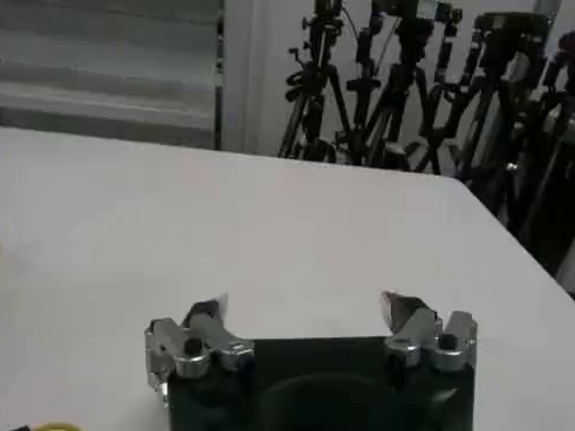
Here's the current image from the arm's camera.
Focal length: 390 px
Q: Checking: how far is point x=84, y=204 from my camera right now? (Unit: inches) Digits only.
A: 17.1
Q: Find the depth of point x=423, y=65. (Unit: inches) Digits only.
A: 58.5
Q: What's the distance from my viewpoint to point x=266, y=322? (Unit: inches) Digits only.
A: 11.7
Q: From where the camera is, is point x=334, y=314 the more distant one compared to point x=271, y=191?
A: nope
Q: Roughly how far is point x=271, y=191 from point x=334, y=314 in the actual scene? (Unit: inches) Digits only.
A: 9.4
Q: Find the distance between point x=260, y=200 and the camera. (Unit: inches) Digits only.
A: 19.2
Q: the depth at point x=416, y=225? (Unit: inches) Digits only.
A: 18.5
